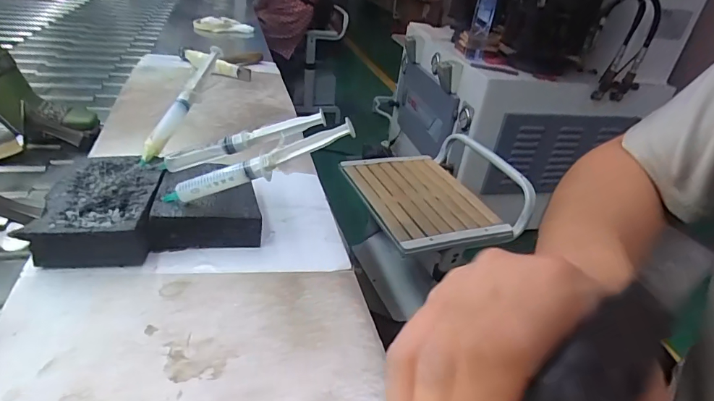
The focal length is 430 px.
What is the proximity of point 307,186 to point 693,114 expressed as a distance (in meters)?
0.35

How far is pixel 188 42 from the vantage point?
114.6 centimetres

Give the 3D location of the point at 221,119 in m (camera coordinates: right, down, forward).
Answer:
(-0.187, -0.111, 0.597)

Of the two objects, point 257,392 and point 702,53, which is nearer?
point 257,392

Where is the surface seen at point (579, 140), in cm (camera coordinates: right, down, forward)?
(77.0, -20.7, 149.2)

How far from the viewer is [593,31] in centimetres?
134.3

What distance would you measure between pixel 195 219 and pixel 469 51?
1.40m

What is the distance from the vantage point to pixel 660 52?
56.10 inches

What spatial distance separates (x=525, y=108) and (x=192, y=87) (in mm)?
1235

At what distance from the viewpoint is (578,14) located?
4.381 ft

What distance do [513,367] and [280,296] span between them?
225 mm

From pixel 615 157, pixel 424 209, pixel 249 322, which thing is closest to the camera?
pixel 249 322

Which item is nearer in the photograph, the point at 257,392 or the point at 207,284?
the point at 257,392

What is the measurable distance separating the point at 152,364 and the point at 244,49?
3.592 ft

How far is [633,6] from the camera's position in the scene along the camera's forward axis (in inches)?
50.50

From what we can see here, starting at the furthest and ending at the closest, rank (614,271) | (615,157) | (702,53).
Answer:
(702,53)
(615,157)
(614,271)

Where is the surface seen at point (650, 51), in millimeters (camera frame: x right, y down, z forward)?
(956, -484, 1402)

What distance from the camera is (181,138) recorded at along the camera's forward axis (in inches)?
21.49

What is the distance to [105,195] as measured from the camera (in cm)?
36.6

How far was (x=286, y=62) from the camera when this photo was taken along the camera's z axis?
2529 millimetres

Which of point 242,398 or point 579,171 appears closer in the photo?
point 242,398

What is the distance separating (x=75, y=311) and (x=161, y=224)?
0.09m

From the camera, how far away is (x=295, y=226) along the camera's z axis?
41.1cm
